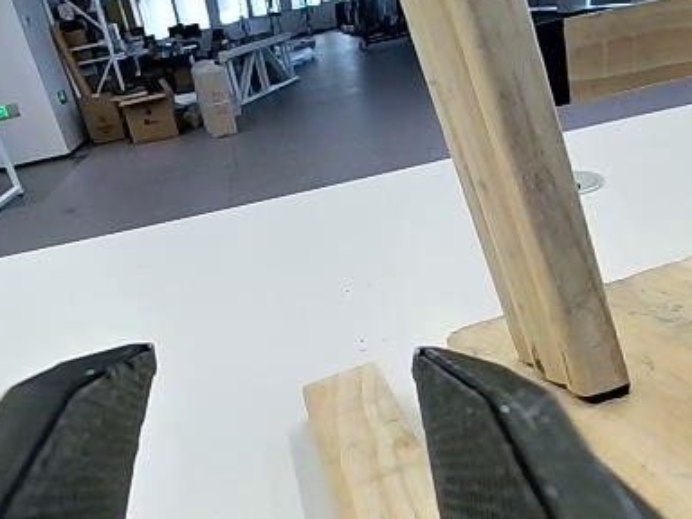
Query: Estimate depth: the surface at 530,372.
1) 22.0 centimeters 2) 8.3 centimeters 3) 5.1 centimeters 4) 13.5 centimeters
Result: 1
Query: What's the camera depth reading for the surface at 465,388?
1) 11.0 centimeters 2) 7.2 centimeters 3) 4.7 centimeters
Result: 2
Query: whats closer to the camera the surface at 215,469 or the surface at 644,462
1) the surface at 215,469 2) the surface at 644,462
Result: 2
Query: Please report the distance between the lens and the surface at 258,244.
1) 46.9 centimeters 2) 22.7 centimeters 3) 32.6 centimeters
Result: 1
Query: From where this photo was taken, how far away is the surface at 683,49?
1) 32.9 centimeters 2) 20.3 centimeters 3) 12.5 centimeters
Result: 2
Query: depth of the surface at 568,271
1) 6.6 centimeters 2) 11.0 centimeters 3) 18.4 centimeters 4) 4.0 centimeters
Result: 3
